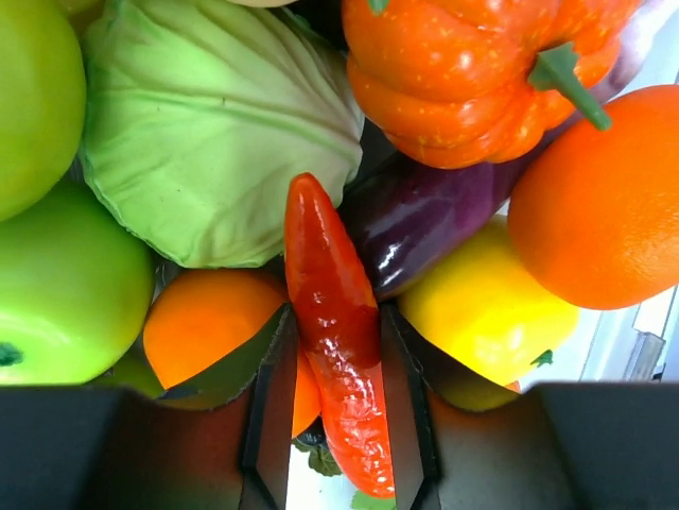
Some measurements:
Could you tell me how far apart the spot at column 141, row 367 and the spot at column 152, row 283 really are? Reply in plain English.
The spot at column 141, row 367 and the spot at column 152, row 283 sit about 0.051 meters from each other.
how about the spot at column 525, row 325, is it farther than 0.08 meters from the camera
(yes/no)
Yes
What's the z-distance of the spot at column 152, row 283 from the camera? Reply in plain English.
The depth at the spot at column 152, row 283 is 0.161 meters.
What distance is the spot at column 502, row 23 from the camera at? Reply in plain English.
The depth at the spot at column 502, row 23 is 0.089 meters.
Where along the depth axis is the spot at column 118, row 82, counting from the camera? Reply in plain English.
The depth at the spot at column 118, row 82 is 0.109 meters.
